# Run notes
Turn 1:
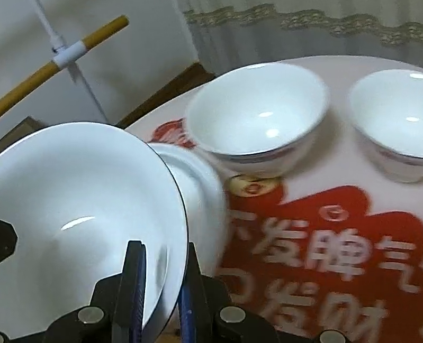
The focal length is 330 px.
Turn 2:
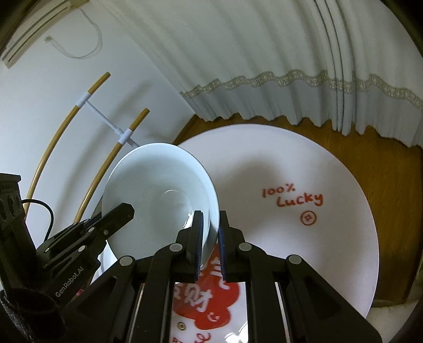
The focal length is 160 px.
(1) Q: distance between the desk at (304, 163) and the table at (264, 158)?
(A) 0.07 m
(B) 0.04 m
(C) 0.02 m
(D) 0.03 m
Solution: A
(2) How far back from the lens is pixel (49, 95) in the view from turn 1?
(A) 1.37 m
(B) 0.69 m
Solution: A
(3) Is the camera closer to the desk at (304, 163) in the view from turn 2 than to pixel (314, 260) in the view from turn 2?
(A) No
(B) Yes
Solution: A
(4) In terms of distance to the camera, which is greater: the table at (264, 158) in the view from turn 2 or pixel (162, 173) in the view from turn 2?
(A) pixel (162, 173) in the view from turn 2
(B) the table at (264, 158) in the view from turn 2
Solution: B
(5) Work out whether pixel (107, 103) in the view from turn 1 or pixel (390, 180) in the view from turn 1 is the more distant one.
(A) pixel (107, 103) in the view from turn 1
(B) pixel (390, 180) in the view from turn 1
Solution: A
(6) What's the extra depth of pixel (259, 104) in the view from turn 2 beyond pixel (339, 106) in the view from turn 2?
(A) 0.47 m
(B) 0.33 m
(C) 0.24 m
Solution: A
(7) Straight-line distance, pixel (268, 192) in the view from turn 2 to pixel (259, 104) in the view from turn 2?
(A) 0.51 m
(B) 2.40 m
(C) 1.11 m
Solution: C
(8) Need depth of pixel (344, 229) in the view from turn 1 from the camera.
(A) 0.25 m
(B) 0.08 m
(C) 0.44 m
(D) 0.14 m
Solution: A
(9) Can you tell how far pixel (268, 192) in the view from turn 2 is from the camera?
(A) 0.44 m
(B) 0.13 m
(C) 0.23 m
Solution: C
